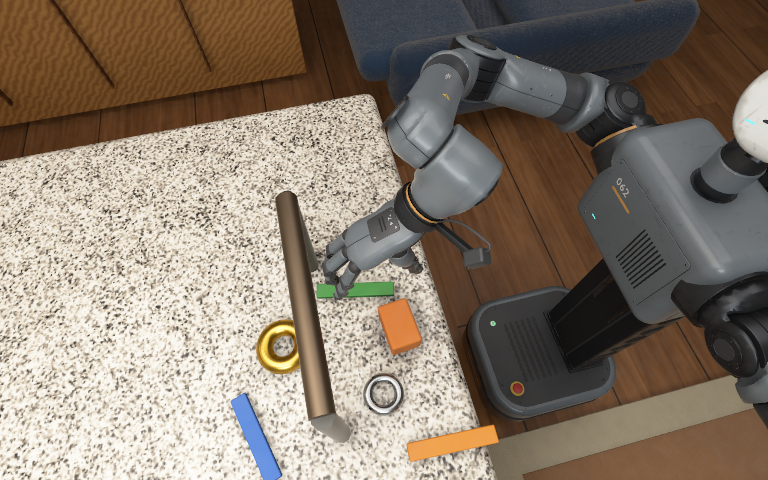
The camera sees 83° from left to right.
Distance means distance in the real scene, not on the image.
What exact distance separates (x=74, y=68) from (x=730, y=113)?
11.343ft

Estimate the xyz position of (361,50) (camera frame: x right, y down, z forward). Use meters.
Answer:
(-0.092, -0.778, 1.783)

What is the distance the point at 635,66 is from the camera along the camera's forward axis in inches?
80.99

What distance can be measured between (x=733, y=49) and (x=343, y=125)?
283.5 cm

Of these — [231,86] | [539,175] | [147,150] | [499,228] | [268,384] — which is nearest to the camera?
[268,384]

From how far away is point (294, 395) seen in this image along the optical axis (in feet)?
2.656

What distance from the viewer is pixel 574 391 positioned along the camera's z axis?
1.483 metres

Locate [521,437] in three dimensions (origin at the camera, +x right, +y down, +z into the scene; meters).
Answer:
(0.515, 0.740, 1.628)

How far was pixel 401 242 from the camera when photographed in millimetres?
522

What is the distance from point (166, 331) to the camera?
0.870 meters

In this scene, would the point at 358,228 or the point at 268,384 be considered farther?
the point at 268,384

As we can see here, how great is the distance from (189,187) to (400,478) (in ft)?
2.564

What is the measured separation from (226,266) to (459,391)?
545 millimetres

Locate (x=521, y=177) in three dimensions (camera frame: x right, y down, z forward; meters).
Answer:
(0.700, -0.318, 2.213)

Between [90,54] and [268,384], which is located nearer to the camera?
[268,384]

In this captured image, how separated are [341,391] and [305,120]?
686mm

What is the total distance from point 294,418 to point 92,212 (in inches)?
26.65

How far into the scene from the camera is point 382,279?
3.011 feet

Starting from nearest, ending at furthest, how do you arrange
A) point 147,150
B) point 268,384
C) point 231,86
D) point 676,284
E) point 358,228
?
point 358,228
point 676,284
point 268,384
point 147,150
point 231,86

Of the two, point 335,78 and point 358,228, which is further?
point 335,78

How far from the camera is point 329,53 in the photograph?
8.754 feet

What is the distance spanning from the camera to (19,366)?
84.0cm

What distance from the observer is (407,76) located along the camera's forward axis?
175.2cm
